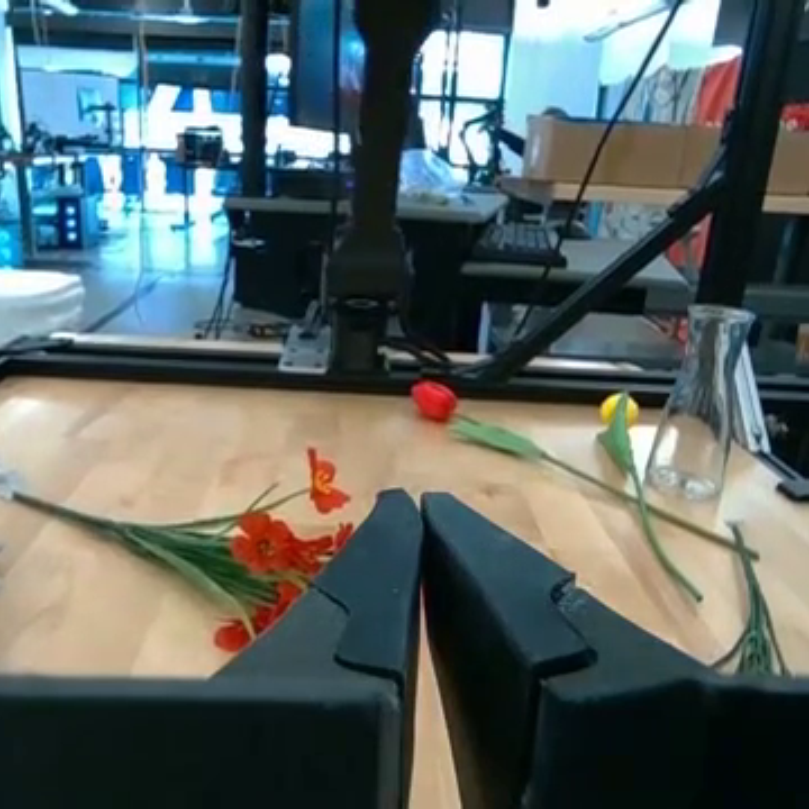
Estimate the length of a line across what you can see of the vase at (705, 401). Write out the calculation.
Real size ≈ 4.8 cm
Edge pixels: (672, 393), (735, 409)
Size in the image = √((735 − 672)² + (409 − 393)²) = 65 px
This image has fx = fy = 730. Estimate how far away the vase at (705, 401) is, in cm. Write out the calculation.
Depth = focal length × real size / size in the image = 730 × 4.8 / 65 = 53.9 cm
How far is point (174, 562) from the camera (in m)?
0.42
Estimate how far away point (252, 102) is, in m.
1.25
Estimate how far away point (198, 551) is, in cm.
42.0
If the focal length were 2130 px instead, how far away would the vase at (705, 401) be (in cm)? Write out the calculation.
Depth = focal length × real size / size in the image = 2130 × 4.8 / 65 = 157.3 cm
